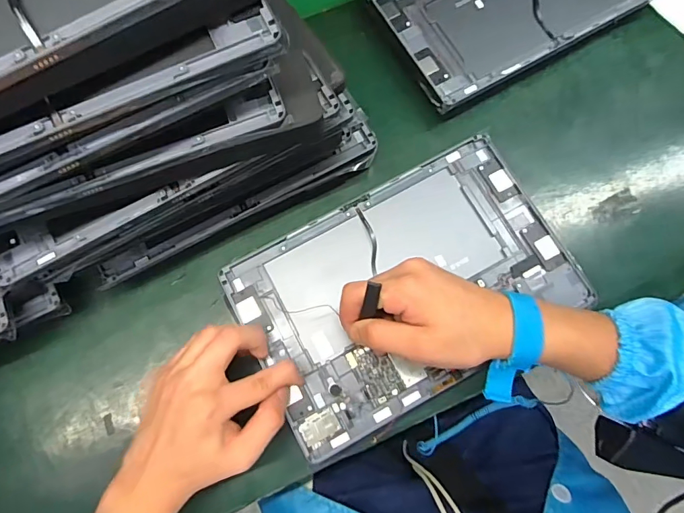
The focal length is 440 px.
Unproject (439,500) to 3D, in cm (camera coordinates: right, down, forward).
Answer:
(10.5, 26.4, 47.1)

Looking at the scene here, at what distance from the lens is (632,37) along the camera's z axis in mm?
431

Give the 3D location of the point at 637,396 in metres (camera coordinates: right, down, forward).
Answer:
(0.197, 0.094, 0.290)

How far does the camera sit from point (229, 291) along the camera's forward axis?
0.353m

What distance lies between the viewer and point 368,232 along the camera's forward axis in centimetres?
36.4

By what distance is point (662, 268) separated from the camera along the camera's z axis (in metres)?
0.375

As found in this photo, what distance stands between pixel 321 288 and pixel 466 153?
171 millimetres

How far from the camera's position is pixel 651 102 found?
415 millimetres

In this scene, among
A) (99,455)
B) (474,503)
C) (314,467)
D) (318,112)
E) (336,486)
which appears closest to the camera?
(318,112)

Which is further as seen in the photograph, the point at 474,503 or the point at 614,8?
the point at 474,503

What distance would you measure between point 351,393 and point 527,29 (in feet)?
1.198

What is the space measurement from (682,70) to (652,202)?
5.77 inches

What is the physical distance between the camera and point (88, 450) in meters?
0.360

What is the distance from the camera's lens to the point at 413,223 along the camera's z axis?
14.48 inches

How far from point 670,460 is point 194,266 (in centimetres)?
39.7

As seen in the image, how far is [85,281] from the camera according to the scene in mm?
369

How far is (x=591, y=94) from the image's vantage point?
41.5cm

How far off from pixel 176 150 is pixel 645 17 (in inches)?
18.41

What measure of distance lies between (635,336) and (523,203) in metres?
0.131

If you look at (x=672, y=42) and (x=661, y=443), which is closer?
(x=661, y=443)

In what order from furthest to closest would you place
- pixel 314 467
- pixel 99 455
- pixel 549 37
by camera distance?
pixel 549 37, pixel 99 455, pixel 314 467

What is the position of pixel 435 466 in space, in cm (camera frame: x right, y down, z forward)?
(10.7, 24.0, 50.0)

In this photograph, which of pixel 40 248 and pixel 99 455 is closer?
pixel 40 248
